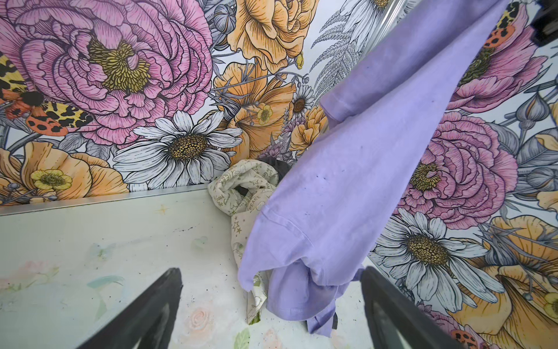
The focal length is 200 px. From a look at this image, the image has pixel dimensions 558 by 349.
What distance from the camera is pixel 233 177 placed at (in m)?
0.585

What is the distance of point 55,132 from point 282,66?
53.9cm

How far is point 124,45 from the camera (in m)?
0.368

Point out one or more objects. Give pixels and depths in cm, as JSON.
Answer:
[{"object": "cream cloth", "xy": [242, 187], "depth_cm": 63.1}]

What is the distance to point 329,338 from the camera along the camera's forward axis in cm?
43.7

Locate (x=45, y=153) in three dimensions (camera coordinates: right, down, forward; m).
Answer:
(-0.461, -0.027, 0.398)

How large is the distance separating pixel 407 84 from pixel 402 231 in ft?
2.098

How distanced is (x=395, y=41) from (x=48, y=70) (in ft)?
1.727

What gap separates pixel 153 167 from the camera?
542mm

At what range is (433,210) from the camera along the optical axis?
0.606 meters

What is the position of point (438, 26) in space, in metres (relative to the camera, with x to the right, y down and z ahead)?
(0.156, -0.124, 0.183)

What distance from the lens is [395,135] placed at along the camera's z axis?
21.6 centimetres

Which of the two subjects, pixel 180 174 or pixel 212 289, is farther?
pixel 180 174

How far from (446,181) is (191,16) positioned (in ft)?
2.539

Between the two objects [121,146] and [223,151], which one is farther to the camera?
[223,151]

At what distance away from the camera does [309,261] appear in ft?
0.920

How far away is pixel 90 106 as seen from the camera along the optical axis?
39.3 cm

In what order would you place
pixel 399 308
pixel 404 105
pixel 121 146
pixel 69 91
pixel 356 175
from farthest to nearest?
pixel 121 146 → pixel 69 91 → pixel 356 175 → pixel 404 105 → pixel 399 308
